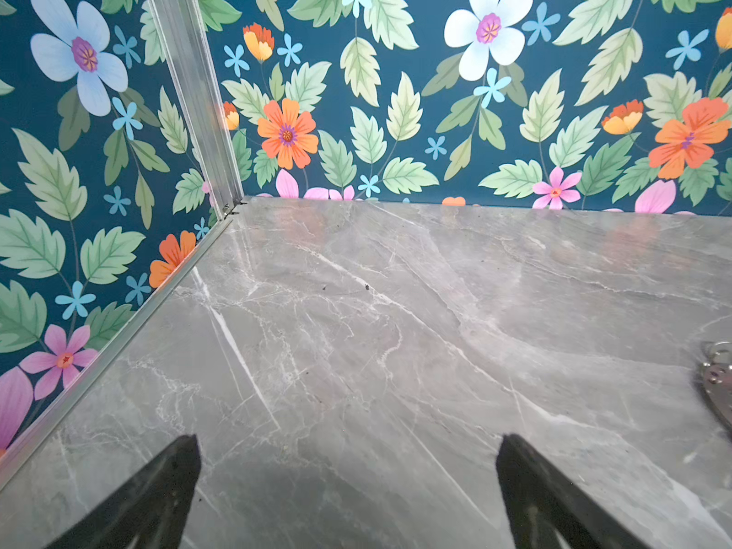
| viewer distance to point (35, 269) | 24 cm |
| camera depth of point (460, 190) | 45 cm |
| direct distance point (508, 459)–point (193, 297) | 28 cm |
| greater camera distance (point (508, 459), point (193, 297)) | point (193, 297) |
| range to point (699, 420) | 20 cm |
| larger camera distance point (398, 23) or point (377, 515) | point (398, 23) |
